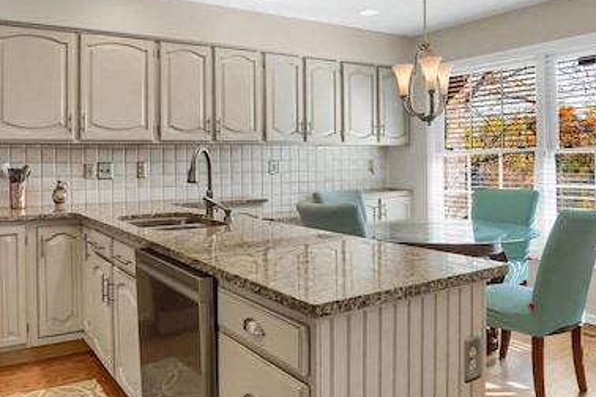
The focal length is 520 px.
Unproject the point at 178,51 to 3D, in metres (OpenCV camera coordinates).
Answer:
(-0.89, -1.10, 3.71)

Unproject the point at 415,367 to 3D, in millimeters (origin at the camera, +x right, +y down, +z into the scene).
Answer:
(291, 428, 1392)

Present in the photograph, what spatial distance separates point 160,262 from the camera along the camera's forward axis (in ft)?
5.86

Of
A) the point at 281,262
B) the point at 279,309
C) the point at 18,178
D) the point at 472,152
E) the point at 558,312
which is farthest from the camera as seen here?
the point at 472,152

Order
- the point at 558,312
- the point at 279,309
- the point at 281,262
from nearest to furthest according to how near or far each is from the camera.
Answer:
the point at 279,309 → the point at 281,262 → the point at 558,312

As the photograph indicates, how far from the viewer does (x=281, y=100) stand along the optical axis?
4.26 metres

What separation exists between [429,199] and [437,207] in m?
0.10

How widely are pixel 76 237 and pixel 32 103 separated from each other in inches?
36.3

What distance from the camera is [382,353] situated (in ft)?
4.33

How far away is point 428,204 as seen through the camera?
516cm

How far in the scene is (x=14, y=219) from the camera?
289 cm

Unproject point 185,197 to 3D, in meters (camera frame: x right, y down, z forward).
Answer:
(-0.92, -0.01, 4.10)

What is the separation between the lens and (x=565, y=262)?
2569 mm

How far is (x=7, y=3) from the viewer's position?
9.86ft

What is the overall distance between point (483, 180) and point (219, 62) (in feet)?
8.40

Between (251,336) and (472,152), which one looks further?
(472,152)

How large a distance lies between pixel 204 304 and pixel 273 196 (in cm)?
310

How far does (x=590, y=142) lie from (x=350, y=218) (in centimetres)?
226

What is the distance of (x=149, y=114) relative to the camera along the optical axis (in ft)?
11.8

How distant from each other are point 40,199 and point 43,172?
0.63ft

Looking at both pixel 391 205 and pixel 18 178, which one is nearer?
pixel 18 178

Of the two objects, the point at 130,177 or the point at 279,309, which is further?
the point at 130,177

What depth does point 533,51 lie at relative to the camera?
4.25 m
